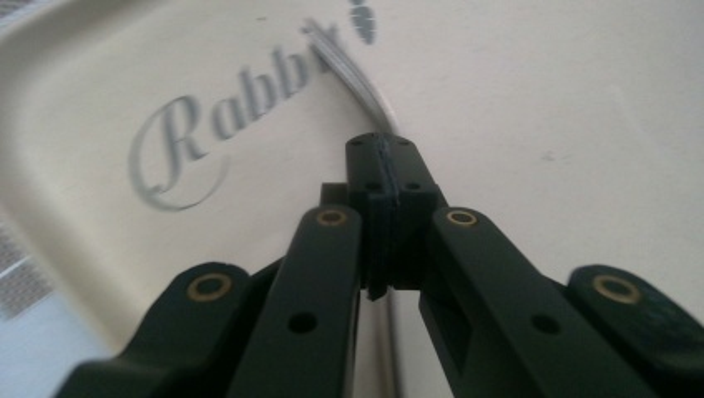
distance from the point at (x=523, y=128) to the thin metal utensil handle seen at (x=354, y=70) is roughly 6.9cm
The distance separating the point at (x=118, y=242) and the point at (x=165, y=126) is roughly 3.9cm.
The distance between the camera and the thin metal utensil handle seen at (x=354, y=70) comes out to 12.8cm.
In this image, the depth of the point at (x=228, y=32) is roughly 12.0cm.
